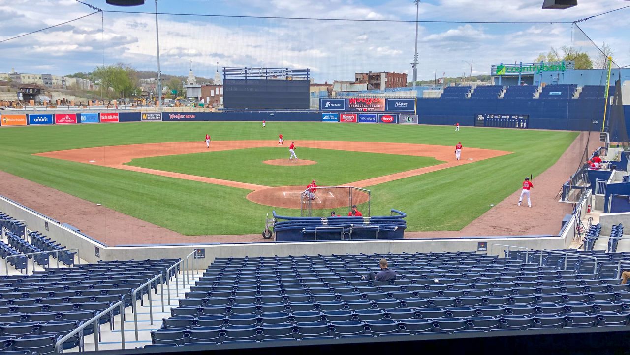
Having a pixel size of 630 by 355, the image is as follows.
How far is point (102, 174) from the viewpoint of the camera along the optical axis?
81.3 ft

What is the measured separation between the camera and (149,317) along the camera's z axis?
7500 millimetres

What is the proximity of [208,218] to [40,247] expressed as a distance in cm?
567

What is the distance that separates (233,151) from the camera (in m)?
35.3

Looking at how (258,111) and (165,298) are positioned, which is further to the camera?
(258,111)

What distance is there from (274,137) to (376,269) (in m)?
38.5

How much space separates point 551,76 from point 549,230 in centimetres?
5604

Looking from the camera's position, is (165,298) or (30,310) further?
(165,298)

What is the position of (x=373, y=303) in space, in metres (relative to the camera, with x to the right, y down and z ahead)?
(0.79, 1.71, 5.98)

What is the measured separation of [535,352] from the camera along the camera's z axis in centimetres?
170

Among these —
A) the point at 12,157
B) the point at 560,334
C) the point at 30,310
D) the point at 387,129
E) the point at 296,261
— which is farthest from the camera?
the point at 387,129

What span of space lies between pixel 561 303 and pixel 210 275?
19.4 feet

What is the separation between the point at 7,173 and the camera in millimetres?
24781

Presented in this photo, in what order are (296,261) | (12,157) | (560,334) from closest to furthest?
(560,334) < (296,261) < (12,157)

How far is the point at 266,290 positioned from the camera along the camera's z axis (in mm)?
6840

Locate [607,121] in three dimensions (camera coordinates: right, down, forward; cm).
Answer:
(1852, -357, 2788)

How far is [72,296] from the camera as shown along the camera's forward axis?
23.4 feet

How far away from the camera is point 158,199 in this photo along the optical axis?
757 inches

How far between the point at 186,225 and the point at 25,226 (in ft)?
17.7

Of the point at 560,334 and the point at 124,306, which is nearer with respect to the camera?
the point at 560,334

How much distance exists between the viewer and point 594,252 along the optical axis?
36.8 ft

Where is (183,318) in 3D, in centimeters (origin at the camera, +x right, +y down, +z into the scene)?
(-163, 174, 546)

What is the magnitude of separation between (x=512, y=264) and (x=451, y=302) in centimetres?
418
